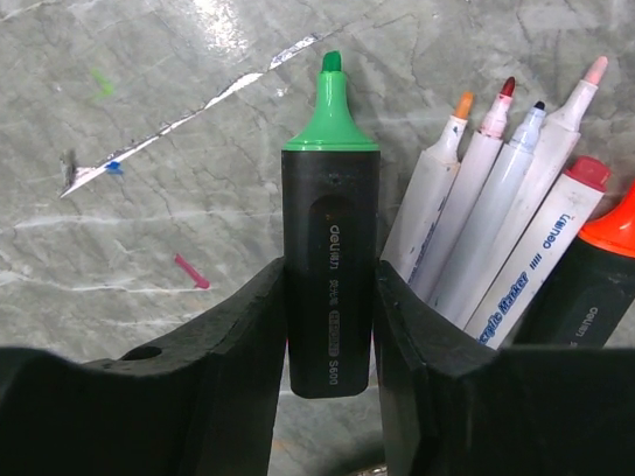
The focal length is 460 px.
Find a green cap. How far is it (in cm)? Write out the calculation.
Pixel: (330, 131)
Endpoints: (331, 51), (331, 151)
Size in the image = 151 - 51 = 100 px
Real size ≈ 2.7 cm
Depth = focal length · real size / size in the image = 460 · 2.7 / 100 = 12.4 cm
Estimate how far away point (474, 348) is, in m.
0.078
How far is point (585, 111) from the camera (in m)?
0.137
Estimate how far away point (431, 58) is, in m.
0.134
